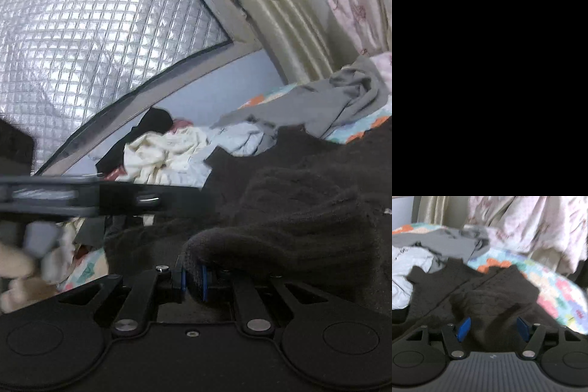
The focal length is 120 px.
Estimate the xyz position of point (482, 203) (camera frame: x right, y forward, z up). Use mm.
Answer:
(-51, 626, 578)

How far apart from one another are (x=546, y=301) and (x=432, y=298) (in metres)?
0.338

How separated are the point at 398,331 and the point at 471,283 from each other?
0.185 metres

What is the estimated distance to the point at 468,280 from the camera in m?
0.283

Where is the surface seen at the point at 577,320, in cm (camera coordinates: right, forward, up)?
(34.3, 38.3, -10.9)

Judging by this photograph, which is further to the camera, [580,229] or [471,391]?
[580,229]

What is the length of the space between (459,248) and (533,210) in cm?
45.1

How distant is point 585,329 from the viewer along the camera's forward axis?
0.370 m

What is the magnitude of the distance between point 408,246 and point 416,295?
171 millimetres

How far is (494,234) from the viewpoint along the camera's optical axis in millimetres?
470

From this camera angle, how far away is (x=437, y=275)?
0.256m

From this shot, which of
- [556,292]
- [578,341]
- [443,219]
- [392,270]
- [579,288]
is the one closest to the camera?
[578,341]

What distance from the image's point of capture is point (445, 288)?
0.242 m

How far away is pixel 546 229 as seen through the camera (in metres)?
0.534

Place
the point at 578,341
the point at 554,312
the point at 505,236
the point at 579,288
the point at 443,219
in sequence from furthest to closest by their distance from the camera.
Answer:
the point at 443,219
the point at 579,288
the point at 505,236
the point at 554,312
the point at 578,341

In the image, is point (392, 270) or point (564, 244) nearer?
point (392, 270)

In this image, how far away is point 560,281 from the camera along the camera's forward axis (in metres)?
0.528

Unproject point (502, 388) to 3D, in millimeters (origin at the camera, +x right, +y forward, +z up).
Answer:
(5, 39, -39)

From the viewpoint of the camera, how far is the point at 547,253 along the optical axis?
2.474ft

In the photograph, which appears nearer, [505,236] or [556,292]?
[556,292]

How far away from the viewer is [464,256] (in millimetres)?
350

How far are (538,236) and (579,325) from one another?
47.8 cm

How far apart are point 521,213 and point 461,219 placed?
744 mm
